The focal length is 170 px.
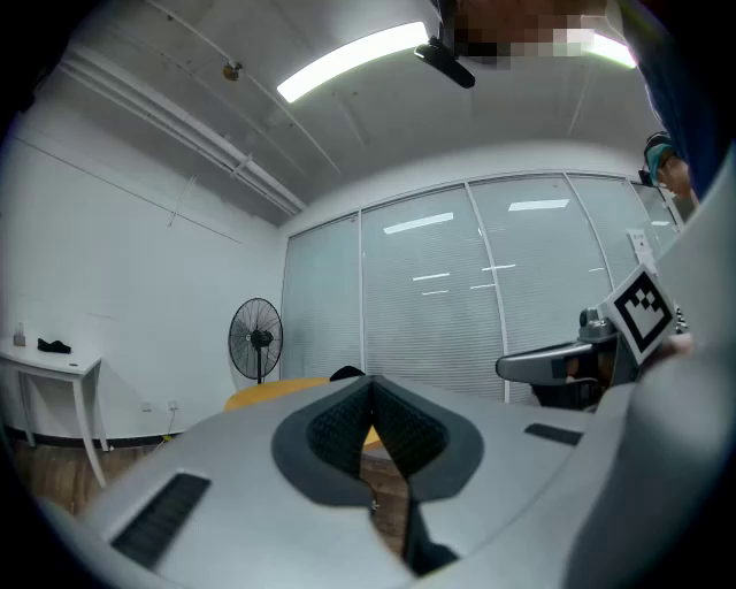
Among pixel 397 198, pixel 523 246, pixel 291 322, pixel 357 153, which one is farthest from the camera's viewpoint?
pixel 357 153

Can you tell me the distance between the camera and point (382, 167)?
176.9 centimetres

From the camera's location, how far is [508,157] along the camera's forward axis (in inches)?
46.68

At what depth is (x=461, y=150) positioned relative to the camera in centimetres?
141.4

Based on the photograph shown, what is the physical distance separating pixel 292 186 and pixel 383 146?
146.8 centimetres

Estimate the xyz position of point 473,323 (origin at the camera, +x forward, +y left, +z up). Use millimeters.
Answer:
(1114, -724, -224)

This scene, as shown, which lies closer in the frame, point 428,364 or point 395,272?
point 428,364

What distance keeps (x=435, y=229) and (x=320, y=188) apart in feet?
5.596

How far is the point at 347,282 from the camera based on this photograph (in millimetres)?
1619

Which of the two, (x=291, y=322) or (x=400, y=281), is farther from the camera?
(x=291, y=322)

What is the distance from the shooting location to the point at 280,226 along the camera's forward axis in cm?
230.7

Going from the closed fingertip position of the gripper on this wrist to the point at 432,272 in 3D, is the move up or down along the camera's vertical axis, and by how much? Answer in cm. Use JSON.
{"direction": "up", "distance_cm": 21.3}

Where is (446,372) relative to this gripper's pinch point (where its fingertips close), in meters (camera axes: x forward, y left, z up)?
(1.000, -0.531, -0.515)

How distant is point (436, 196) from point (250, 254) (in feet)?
7.059

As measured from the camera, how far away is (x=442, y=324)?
120.4cm

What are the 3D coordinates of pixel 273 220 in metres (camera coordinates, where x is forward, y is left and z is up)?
(2.249, 1.435, 1.060)

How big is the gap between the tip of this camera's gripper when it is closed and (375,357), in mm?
1330

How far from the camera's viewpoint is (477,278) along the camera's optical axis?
3.817ft

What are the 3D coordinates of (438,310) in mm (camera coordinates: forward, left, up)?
(1238, -506, -133)

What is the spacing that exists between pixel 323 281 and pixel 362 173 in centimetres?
140.4

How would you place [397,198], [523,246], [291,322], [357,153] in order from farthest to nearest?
1. [357,153]
2. [291,322]
3. [397,198]
4. [523,246]

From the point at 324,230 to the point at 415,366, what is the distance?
5.533ft

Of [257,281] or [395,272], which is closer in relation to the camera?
[395,272]

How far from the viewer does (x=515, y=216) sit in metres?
1.107

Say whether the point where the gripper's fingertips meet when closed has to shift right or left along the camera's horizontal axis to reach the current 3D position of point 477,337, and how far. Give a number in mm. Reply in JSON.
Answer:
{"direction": "right", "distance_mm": 739}

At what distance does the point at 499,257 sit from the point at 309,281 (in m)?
1.779

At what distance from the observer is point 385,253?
1.524 meters
